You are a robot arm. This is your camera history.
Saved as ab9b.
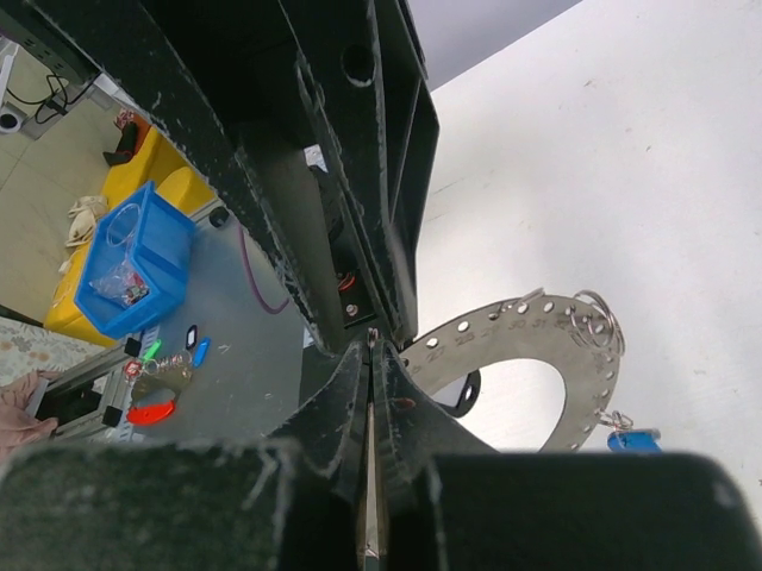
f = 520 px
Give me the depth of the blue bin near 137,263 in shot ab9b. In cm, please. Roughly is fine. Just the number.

81

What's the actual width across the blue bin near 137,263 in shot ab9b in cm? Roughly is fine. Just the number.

25

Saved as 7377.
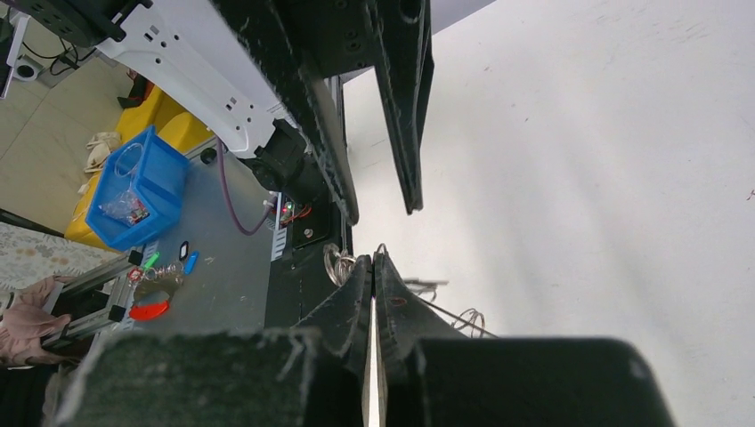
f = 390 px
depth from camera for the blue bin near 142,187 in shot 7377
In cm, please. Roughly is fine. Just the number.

77

